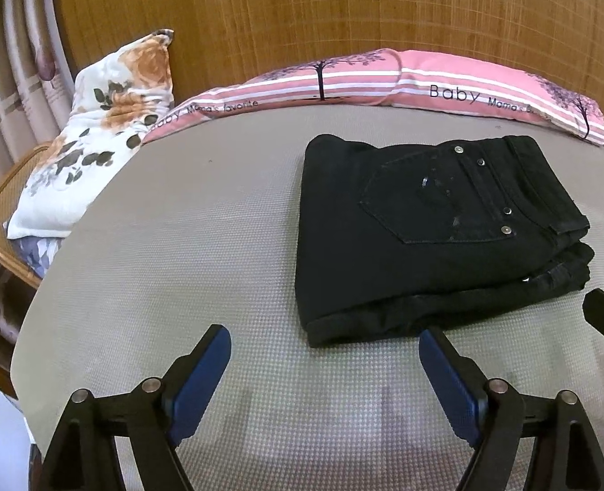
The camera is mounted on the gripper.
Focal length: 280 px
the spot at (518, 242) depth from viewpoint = 7.2 inches
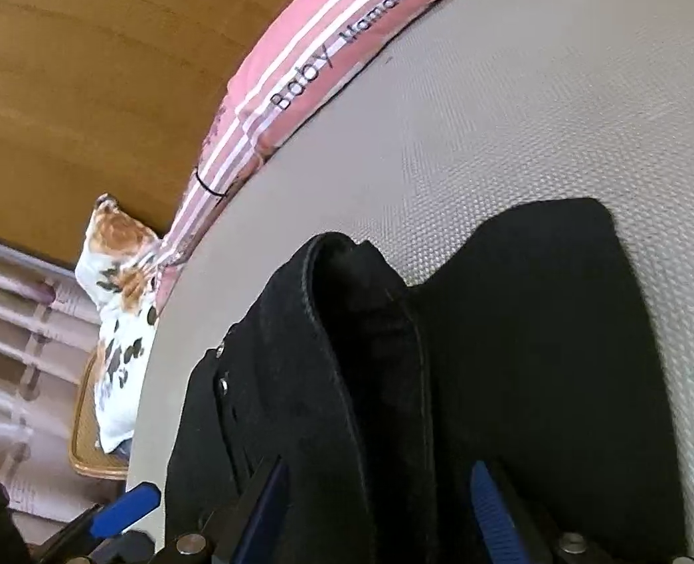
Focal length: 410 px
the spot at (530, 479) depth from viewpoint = 3.9 inches
